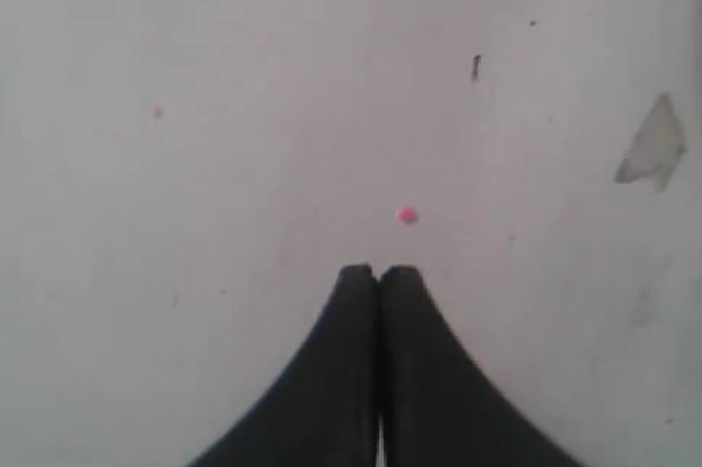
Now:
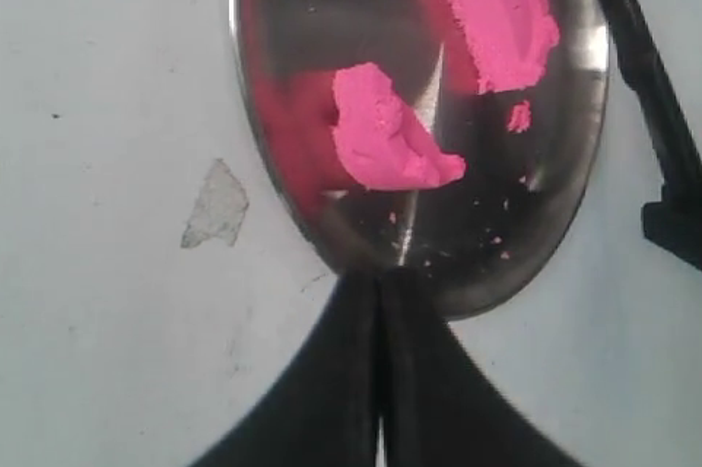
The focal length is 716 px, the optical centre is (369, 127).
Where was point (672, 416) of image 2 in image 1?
out of view
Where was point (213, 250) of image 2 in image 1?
[644, 190]
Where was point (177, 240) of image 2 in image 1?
[612, 172]
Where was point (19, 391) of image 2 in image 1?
[464, 284]
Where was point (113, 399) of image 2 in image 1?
[535, 315]
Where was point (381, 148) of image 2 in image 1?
out of view
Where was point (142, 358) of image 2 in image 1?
[565, 282]
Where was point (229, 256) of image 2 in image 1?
[658, 200]
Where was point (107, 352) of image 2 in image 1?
[537, 268]
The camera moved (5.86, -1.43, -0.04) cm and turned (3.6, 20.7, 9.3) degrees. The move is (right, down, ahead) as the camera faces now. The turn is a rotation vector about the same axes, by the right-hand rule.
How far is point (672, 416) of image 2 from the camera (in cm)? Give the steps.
In image 1: out of view, so can't triangulate
Depth ≈ 50.0 cm
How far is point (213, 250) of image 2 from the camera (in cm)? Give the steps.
In image 1: (644, 190)
Lens distortion: small
Without the rotation = (644, 190) rotated by (-3.6, -20.7, -9.3) degrees = (384, 208)
Disparity in x = 384 - 213 = 171 px
Pixels from centre = 384 - 369 = 15 px
Depth = (focal length · move right - pixels from centre · move ahead) / disparity = (716 · 5.86 - 15 · (-0.04)) / 171 = (4195.76 - (-0.6)) / 171 = 4196.36 / 171 = 24.5 cm
